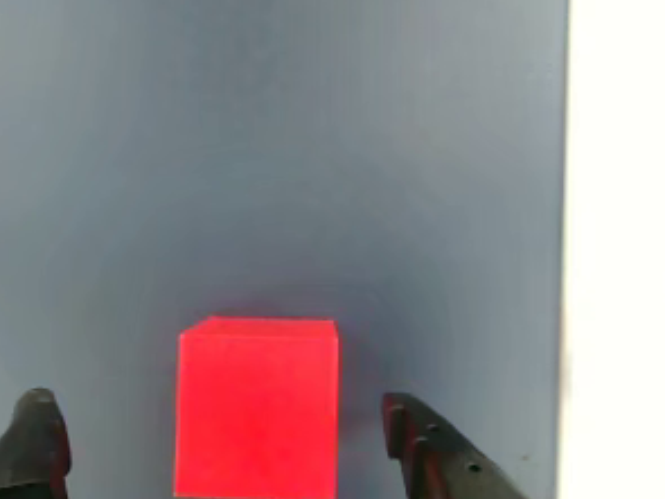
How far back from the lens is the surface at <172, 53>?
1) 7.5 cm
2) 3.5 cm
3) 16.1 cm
3) 16.1 cm
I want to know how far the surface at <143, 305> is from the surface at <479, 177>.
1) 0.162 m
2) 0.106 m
2) 0.106 m
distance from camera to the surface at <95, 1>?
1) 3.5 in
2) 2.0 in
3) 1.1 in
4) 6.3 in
4) 6.3 in
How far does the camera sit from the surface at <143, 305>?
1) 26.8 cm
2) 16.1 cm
2) 16.1 cm
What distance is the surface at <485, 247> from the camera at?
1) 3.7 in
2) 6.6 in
2) 6.6 in
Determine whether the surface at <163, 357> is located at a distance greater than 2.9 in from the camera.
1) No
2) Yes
2) Yes
